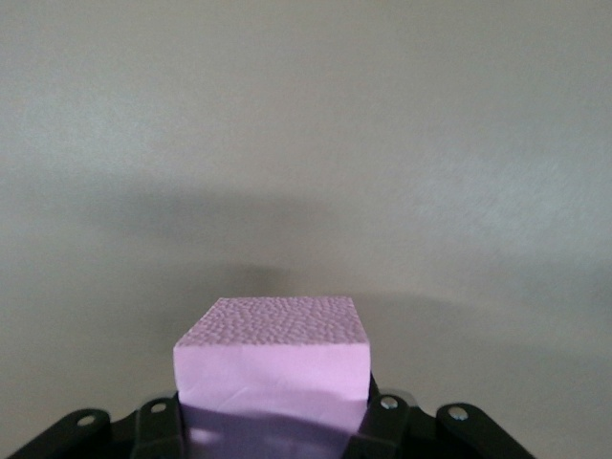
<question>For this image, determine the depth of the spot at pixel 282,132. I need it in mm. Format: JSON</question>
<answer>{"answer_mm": 239}</answer>
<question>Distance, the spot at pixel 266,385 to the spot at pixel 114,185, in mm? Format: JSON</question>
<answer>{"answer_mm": 205}</answer>
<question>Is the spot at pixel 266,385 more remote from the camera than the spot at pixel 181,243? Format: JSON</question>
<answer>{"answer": false}</answer>
